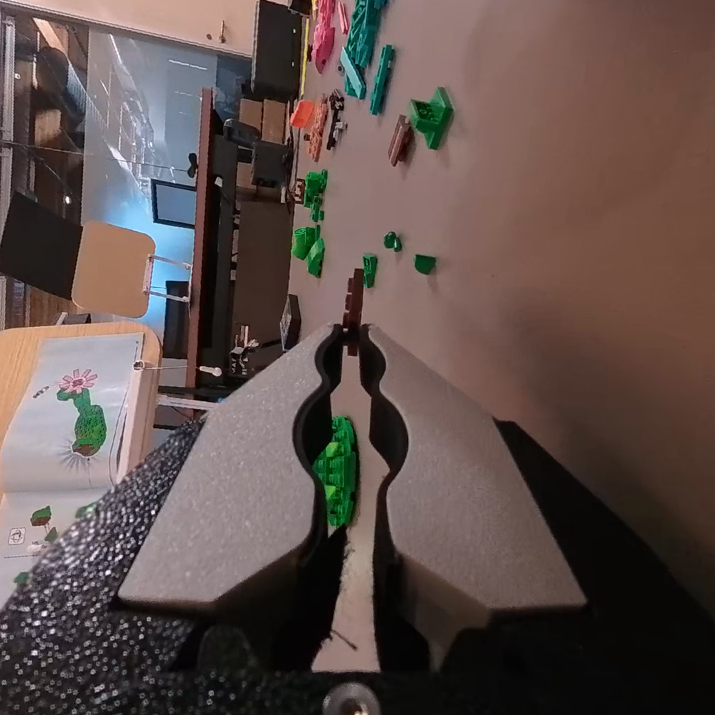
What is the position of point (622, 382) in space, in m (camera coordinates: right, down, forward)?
(0.051, 0.005, 0.094)

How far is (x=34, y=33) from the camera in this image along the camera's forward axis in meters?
3.568

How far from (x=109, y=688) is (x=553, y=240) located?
11.8 centimetres

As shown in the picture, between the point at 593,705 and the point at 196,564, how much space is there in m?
0.052

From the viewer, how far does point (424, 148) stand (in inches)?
7.99

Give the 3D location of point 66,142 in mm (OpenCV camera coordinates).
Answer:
(-2178, -1588, 3652)

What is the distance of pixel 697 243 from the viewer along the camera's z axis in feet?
0.268

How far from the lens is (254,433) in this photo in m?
0.091

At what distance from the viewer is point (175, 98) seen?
151.60 inches

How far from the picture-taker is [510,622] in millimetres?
61

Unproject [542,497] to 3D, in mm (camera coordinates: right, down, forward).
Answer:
(30, 23, 79)

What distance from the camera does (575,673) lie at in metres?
0.056

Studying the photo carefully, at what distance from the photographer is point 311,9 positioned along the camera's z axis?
58.4 centimetres

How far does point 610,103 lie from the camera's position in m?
0.104
